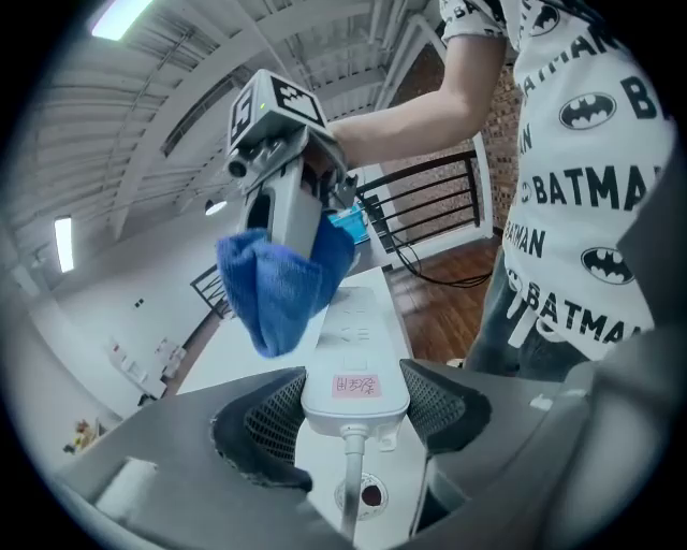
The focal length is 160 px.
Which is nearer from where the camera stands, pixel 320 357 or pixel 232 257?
pixel 232 257

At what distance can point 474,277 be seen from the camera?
1.139 metres

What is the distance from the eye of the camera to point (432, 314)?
3.528 ft

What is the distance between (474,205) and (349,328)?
207.9cm

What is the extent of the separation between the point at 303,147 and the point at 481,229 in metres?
2.144

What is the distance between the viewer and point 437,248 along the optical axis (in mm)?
1687

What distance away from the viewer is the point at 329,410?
2.86 inches

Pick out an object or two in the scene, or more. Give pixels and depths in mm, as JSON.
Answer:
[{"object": "strip", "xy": [360, 333], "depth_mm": 124}, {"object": "cloth", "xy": [279, 291], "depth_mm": 86}]

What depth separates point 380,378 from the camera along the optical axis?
0.092 m

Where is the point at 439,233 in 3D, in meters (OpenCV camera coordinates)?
(1.084, -0.507, 1.709)

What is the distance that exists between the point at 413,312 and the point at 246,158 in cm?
126.8

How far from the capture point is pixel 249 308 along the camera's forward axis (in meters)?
0.087

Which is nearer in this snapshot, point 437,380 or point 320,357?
point 437,380

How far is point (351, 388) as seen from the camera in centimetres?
8.6

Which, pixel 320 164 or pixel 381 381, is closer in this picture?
pixel 381 381

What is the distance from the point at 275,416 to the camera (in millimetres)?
63

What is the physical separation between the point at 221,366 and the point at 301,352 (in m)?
0.328

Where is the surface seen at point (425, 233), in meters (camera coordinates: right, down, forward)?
(0.919, -0.506, 1.747)
